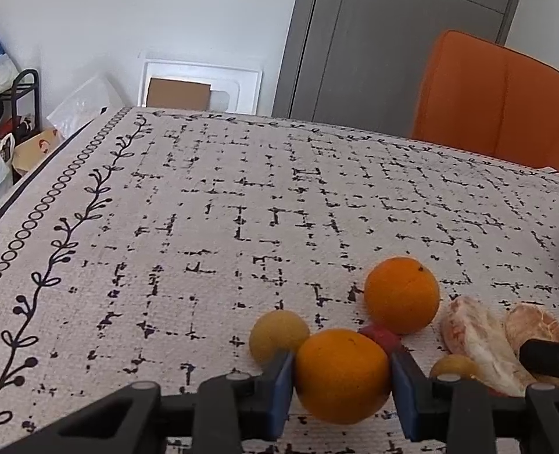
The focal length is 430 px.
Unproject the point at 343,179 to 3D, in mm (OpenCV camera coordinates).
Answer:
(54, -41, 368)

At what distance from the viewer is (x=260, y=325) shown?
0.19m

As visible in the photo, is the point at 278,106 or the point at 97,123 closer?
the point at 97,123

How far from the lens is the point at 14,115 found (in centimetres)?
138.3

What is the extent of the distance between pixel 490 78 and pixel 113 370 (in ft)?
2.70

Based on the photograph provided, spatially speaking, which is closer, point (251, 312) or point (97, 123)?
point (251, 312)

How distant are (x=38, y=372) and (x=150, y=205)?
146 millimetres

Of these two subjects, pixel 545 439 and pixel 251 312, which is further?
pixel 251 312

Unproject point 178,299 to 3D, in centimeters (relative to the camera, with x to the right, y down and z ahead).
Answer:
(-5.1, 3.5, 21.1)

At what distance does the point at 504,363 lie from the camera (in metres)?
0.18

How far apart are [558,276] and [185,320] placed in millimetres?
279

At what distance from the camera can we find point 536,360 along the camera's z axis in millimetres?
173

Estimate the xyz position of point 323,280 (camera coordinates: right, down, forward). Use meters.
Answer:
(0.024, 0.030, 0.243)

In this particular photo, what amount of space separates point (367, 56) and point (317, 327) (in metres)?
1.56

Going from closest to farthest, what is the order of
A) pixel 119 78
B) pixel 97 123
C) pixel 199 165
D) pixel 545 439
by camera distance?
pixel 545 439
pixel 199 165
pixel 97 123
pixel 119 78

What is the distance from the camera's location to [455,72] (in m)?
0.70

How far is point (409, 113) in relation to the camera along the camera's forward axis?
1.69 metres

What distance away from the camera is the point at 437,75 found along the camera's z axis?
0.68 m

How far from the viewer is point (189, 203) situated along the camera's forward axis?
0.29 metres

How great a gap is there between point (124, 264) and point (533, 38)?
1.69 meters

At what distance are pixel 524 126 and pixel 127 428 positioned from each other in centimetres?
92.0

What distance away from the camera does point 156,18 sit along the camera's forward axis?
4.800 ft

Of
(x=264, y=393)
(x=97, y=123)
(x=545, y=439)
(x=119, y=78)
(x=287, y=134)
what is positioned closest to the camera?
(x=545, y=439)
